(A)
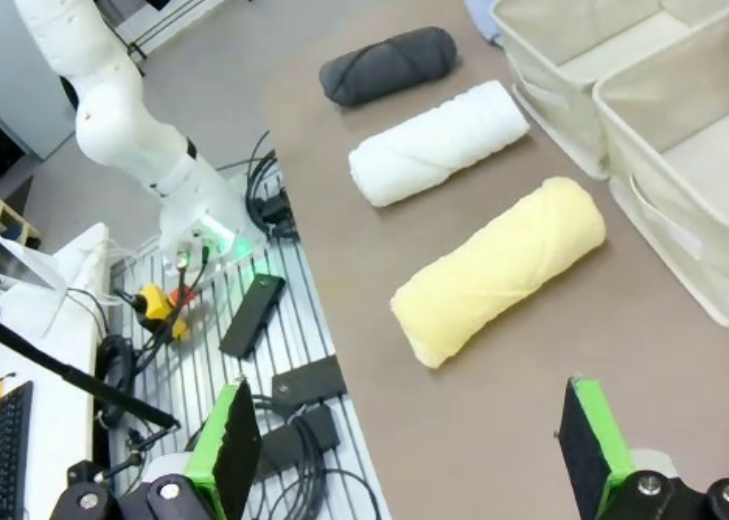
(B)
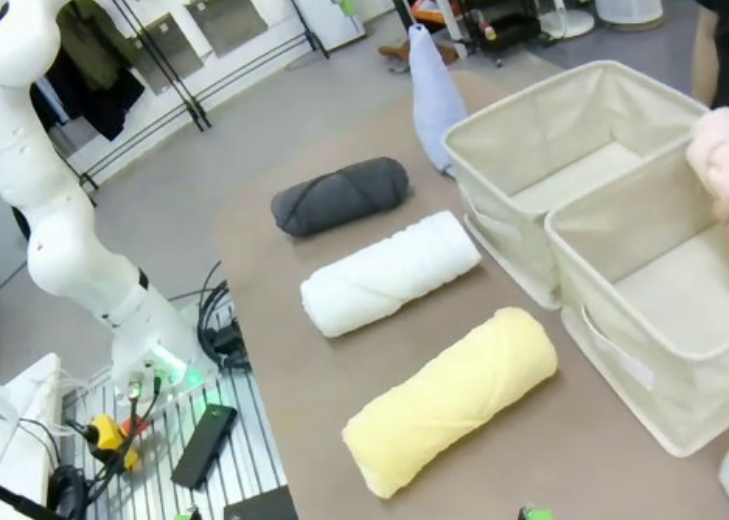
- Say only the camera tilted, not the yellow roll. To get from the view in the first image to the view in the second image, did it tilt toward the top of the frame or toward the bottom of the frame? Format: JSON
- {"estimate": "toward the top of the frame"}
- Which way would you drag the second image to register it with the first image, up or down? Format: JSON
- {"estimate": "up"}
